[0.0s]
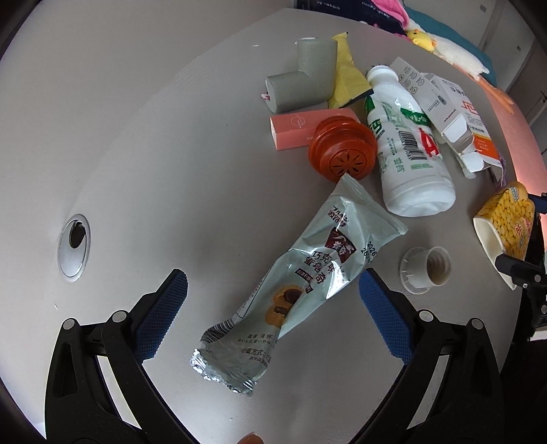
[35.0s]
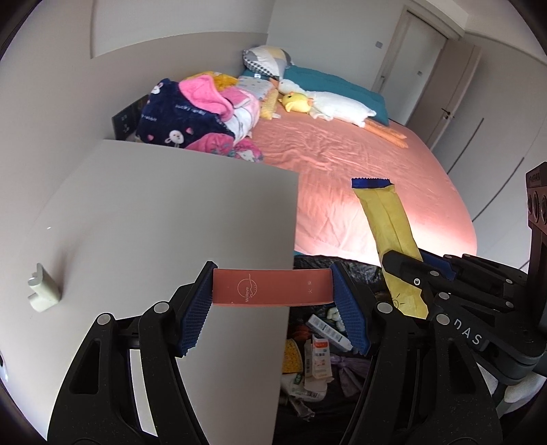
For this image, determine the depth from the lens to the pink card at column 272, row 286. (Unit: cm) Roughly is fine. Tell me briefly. 10 centimetres from the camera.
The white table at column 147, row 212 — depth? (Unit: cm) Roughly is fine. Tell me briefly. Roughly 28 centimetres from the viewpoint.
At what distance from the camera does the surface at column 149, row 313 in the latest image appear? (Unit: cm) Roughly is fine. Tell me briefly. Depth: 7 centimetres.
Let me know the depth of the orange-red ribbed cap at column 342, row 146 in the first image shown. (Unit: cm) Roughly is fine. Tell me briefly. Approximately 11 centimetres.
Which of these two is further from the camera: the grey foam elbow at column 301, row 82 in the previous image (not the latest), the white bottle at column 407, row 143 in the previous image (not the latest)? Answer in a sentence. The grey foam elbow sits farther back.
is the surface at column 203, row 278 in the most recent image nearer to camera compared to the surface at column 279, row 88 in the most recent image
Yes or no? yes
